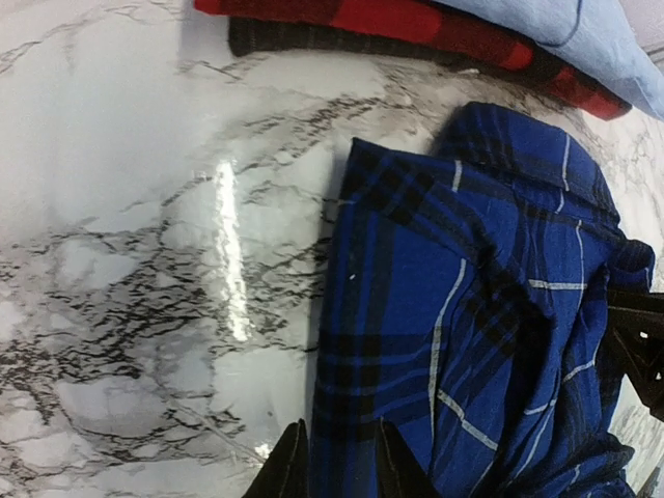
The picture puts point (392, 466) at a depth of 6.7 cm.
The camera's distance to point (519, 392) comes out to 14.8 cm.
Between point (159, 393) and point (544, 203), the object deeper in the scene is point (544, 203).
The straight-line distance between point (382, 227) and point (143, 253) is 8.1 cm.
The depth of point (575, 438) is 15.1 cm.
